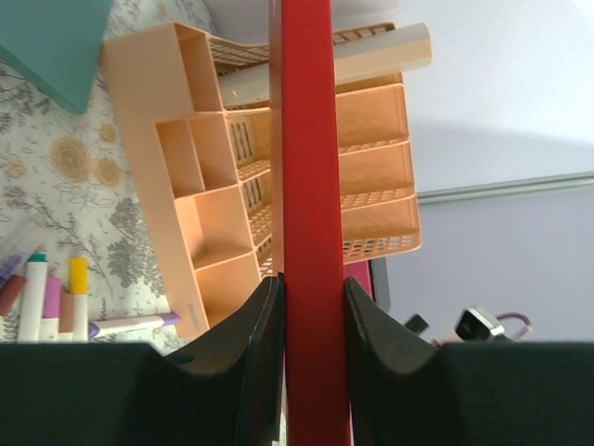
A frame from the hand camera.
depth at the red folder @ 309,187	13 cm
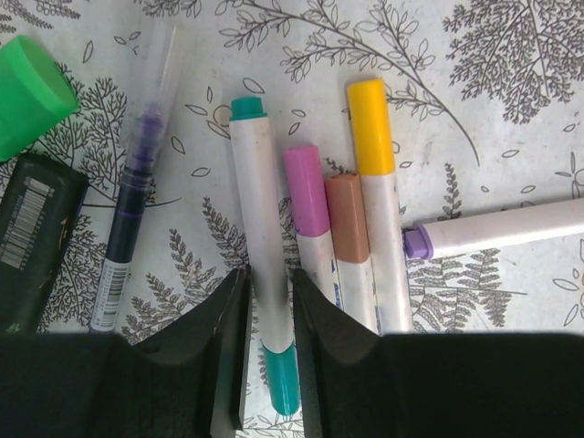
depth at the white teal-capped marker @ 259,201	13 cm
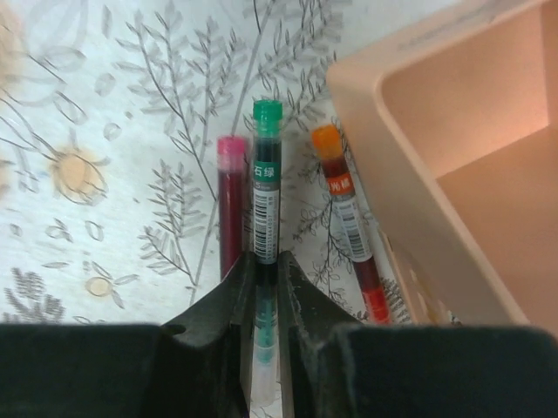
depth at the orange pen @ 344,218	15 cm
